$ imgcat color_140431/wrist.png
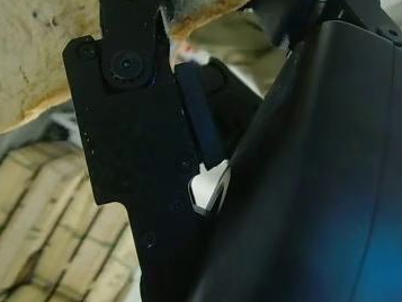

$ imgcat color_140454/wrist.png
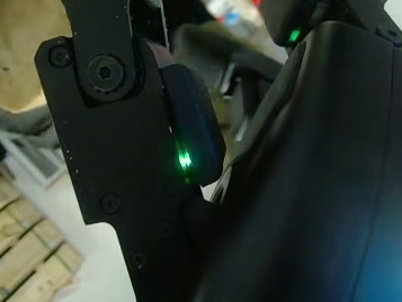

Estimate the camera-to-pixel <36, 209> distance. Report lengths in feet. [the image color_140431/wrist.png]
Roughly 8.7 feet.
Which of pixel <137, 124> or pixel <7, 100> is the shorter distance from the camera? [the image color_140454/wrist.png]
Pixel <137, 124> is nearer the lens.
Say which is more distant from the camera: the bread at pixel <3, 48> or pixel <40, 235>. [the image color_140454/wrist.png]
Pixel <40, 235> sits farther back.
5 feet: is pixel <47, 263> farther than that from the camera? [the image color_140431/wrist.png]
Yes.
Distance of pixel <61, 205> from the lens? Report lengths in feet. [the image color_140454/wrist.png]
It's about 9.3 feet away.
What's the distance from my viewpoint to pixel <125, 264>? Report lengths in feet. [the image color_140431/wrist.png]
It's roughly 9.2 feet from the lens.
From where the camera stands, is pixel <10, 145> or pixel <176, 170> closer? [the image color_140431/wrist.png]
Pixel <176, 170> is closer to the camera.
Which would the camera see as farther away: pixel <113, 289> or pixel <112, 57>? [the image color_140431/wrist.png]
The more distant is pixel <113, 289>.
